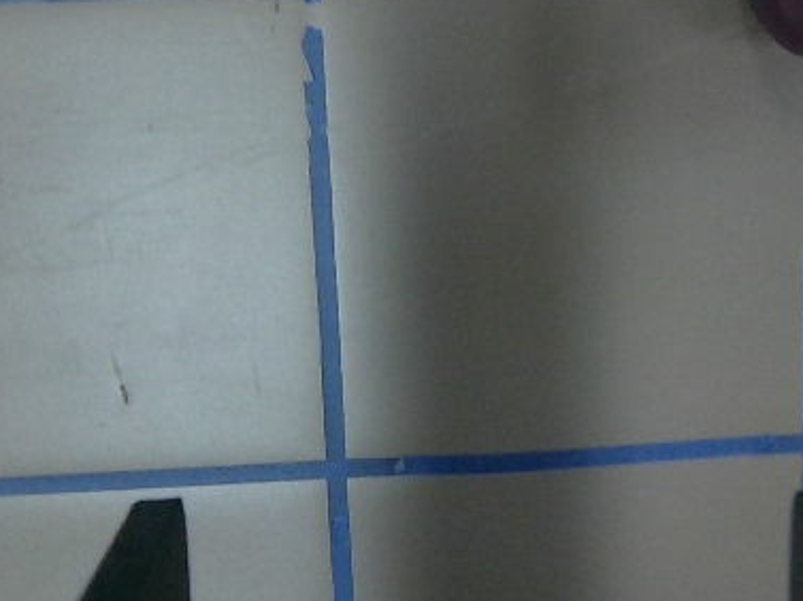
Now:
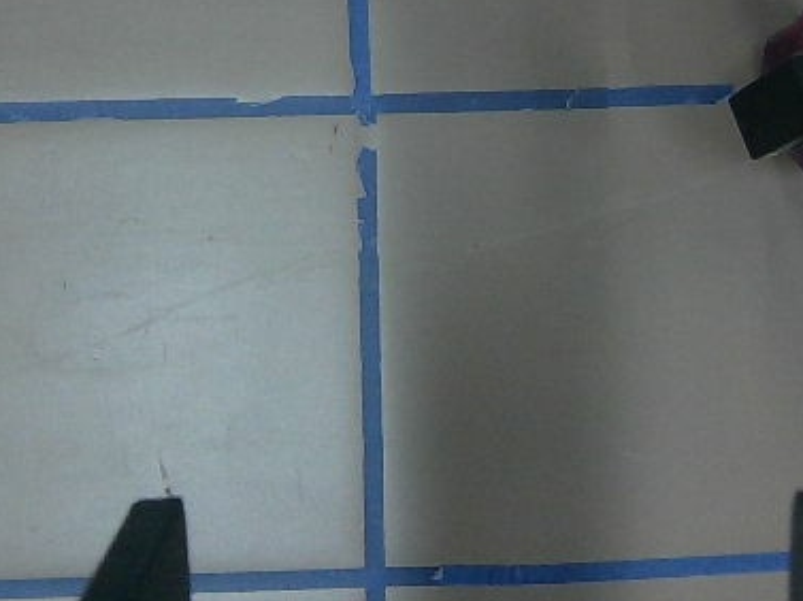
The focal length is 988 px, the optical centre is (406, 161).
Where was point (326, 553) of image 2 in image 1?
[286, 446]
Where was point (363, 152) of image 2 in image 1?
[308, 31]
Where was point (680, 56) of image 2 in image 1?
out of view
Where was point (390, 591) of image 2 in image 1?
[352, 482]
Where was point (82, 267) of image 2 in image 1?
[16, 161]
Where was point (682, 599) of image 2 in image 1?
[649, 482]
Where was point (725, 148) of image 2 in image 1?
[694, 18]
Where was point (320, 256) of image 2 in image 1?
[267, 144]
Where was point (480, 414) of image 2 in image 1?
[439, 303]
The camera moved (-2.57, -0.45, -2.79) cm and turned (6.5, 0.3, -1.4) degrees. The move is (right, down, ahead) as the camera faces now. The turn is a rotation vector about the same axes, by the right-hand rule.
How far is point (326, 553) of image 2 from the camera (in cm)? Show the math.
In image 1: (286, 446)
Lens distortion: small
Without the rotation = (286, 446) rotated by (-6.5, -0.3, 1.4) degrees = (267, 569)
Disparity in x = 267 − 326 = -59 px
Pixels from centre = 267 − 406 = -139 px
Depth = (focal length × move right − pixels from centre × move ahead) ÷ disparity = (988 × (-2.57) − (-139) × (-2.79)) ÷ (-59) = (-2539.16 − 387.81) ÷ (-59) = -2926.97 ÷ (-59) = 49.6 cm
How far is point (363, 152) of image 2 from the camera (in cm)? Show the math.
In image 1: (308, 31)
Lens distortion: small
Without the rotation = (308, 31) rotated by (-6.5, -0.3, 1.4) degrees = (305, 141)
Disparity in x = 305 − 363 = -58 px
Pixels from centre = 305 − 406 = -101 px
Depth = (focal length × move right − pixels from centre × move ahead) ÷ disparity = (988 × (-2.57) − (-101) × (-2.79)) ÷ (-58) = (-2539.16 − 281.79) ÷ (-58) = -2820.95 ÷ (-58) = 48.6 cm
